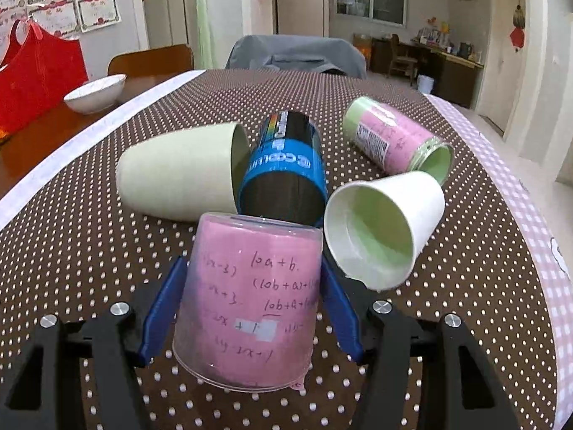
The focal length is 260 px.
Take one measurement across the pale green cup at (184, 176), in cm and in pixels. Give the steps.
True size: about 7.3 cm
Endpoints: (177, 130), (192, 222)
Size in the image = sqrt((192 - 177)^2 + (222 - 130)^2) = 93 px
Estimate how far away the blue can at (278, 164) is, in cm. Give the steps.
True size: about 5.5 cm
Endpoints: (249, 159), (325, 172)
Size in the image = sqrt((325 - 249)^2 + (172 - 159)^2) = 77 px
Depth = focal length * true size / size in the image = 260 * 5.5 / 77 = 18.6 cm
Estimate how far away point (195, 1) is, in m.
1.793
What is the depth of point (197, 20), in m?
1.890
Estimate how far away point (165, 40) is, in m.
2.002
